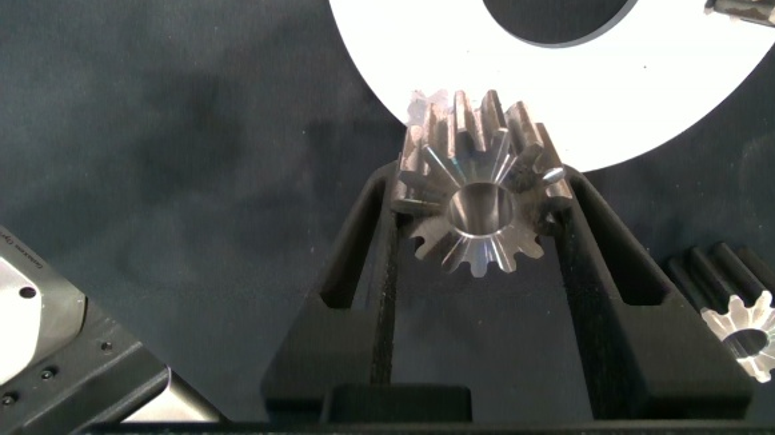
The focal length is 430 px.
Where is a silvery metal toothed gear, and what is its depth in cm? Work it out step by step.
Pixel: (482, 188)
Opposite edges: (399, 166), (569, 201)
Apparent size = √((569 − 399)² + (201 − 166)²) = 174 px
Real size ≈ 3.9 cm
Distance from the camera = focal length × real size / apparent size = 430 × 3.9 / 174 = 9.6 cm
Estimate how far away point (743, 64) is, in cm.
13.2
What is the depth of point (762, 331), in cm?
15.3
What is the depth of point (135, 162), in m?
0.166
